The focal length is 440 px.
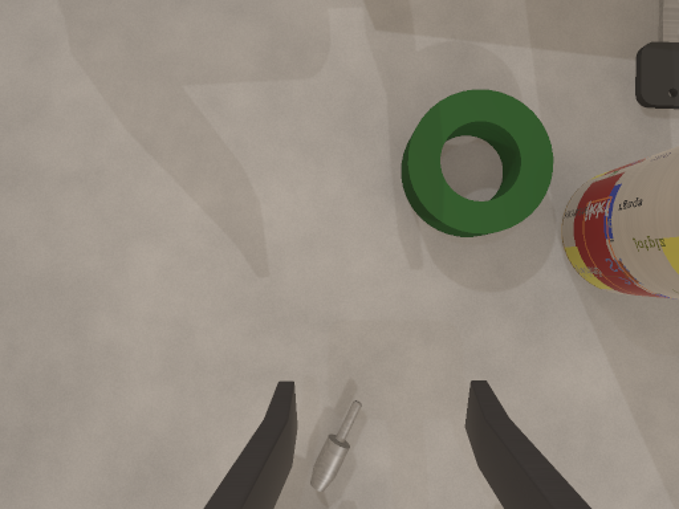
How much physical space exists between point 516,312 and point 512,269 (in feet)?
0.061

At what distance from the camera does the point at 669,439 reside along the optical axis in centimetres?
18.8

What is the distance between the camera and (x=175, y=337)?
0.618 ft

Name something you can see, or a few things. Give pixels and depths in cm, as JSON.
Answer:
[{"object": "key", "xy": [659, 62], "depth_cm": 18.9}, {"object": "plug", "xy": [333, 452], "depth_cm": 17.7}]

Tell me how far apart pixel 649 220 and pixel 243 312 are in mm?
152

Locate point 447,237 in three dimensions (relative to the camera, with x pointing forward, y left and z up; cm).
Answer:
(19.0, -4.7, 0.7)

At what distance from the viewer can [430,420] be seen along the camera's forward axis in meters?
0.188

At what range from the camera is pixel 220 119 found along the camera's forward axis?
0.628 feet

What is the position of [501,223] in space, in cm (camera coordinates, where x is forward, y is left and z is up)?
(17.1, -6.4, 1.2)

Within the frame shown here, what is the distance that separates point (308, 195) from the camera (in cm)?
19.1

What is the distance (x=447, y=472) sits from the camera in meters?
0.187

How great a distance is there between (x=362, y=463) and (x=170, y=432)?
84 millimetres

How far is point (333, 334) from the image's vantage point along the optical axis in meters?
0.189

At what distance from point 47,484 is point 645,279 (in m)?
0.248

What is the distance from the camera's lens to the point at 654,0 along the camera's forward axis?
19.4 cm
